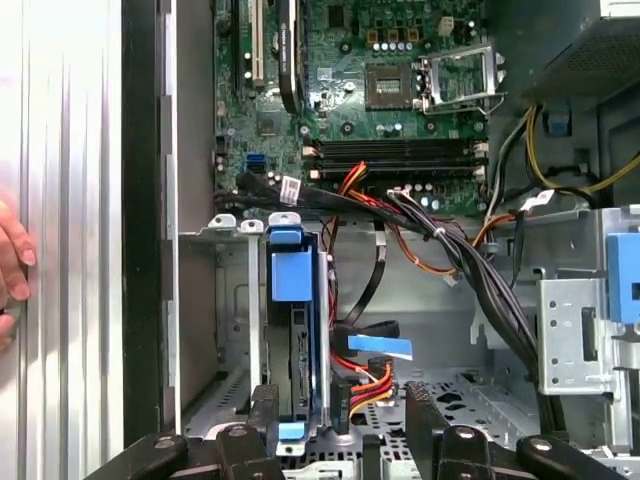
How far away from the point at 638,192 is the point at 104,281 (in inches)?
18.40

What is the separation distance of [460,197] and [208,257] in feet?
0.750

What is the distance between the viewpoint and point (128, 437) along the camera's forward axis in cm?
19.7

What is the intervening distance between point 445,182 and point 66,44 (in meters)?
0.386

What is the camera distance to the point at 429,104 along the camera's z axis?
0.351m

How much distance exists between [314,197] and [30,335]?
1.022 feet

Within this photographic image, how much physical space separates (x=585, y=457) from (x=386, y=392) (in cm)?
12.4

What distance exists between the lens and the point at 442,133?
35.5cm

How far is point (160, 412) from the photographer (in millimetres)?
198

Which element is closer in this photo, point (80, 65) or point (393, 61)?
point (393, 61)

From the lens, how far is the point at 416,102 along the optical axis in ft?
1.164

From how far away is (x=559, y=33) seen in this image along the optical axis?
0.833 ft

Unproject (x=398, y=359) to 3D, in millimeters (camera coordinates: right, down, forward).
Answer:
(75, 108, 370)

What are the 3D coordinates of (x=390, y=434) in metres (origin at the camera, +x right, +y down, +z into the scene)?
(0.045, 0.117, 0.243)

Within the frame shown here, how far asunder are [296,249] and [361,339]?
2.54 inches

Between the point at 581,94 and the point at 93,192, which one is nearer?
the point at 581,94

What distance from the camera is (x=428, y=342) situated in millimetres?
367

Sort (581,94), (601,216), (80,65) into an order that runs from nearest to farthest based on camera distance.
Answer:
(601,216)
(581,94)
(80,65)

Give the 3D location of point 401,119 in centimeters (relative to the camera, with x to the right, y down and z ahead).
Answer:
(7.5, -11.2, 35.7)

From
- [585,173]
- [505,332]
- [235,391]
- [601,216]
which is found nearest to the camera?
[601,216]

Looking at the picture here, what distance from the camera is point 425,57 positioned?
0.352 meters

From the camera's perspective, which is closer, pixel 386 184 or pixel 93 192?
pixel 386 184

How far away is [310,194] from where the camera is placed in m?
0.284
